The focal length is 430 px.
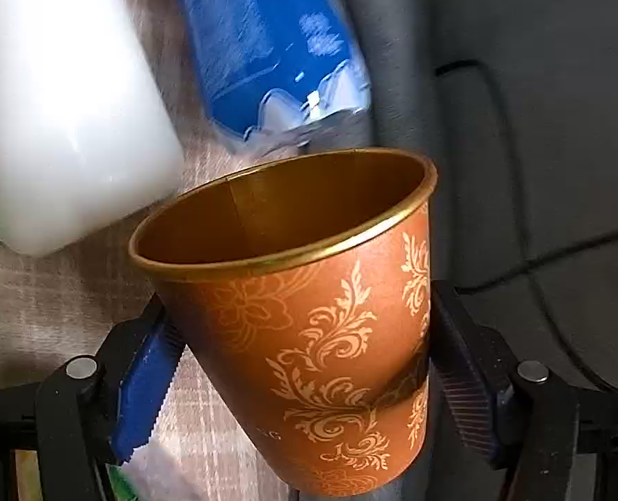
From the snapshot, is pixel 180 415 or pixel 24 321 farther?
pixel 180 415

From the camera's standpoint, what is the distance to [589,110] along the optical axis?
11.0cm

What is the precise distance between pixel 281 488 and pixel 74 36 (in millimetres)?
191

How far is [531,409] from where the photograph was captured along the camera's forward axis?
6.9cm

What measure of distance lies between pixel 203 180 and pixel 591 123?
0.137 m

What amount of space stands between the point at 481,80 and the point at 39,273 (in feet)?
0.585

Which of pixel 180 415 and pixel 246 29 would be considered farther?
pixel 180 415

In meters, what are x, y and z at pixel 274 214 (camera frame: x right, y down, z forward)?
(-0.010, -0.010, 0.124)

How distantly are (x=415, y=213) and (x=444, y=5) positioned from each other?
0.463ft

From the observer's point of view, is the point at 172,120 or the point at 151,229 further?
the point at 172,120

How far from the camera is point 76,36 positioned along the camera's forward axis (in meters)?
0.081

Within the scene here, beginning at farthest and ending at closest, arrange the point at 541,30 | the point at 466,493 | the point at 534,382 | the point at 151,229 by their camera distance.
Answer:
the point at 466,493 → the point at 541,30 → the point at 151,229 → the point at 534,382

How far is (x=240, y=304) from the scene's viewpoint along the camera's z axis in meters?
0.072

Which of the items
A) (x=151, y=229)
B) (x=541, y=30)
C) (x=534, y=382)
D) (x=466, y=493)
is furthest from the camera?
(x=466, y=493)

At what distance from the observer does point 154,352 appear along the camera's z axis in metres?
0.089

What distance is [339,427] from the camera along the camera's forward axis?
0.296ft

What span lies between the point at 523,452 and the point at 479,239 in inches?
4.06

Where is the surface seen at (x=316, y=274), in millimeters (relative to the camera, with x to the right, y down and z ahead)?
(1, 4, 69)

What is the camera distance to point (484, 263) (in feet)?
0.486

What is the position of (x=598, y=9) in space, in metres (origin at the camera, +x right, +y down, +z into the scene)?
(0.098, -0.074, 0.101)

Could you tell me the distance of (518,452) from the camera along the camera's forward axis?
62mm

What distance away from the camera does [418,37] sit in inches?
6.03

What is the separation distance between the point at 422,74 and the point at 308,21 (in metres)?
0.064
